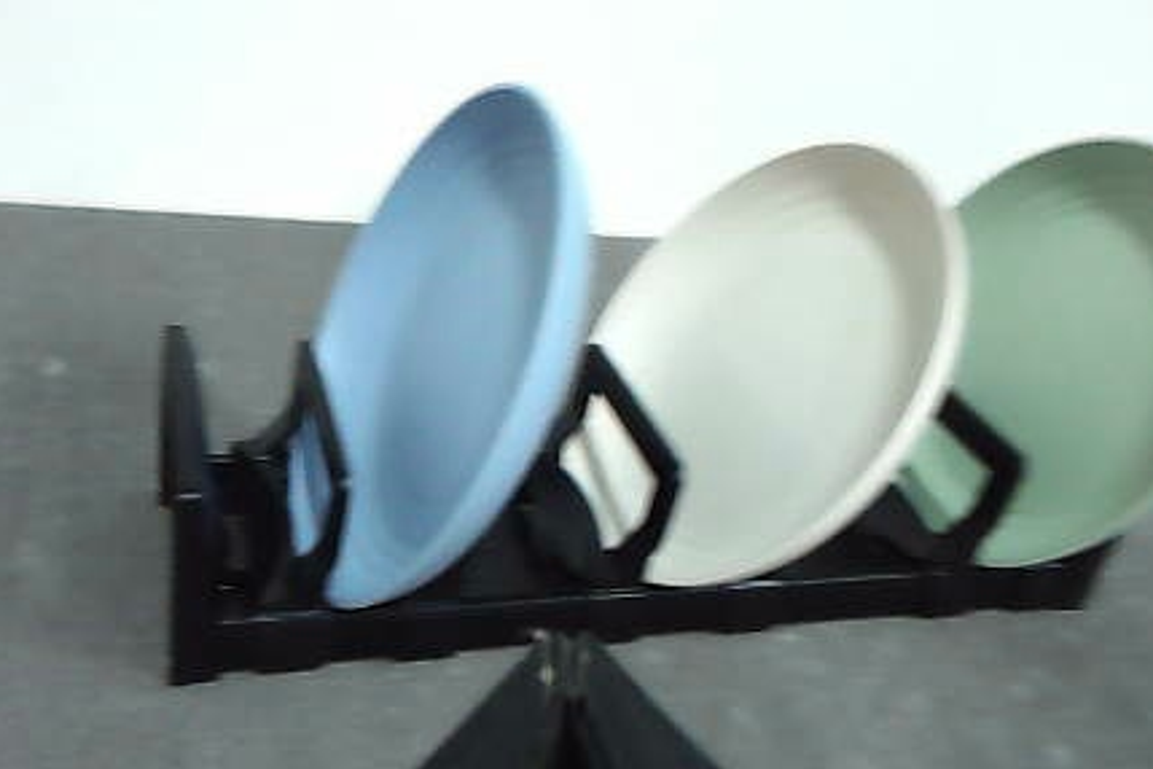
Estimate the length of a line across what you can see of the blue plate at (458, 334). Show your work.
Real size ≈ 18.8 cm
Opposite edges: (329, 607), (552, 115)
Size in the image = sqrt((552 - 329)^2 + (607 - 115)^2) = 540 px
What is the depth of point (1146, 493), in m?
0.489
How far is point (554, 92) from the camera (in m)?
0.793
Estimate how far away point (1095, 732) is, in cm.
49.1
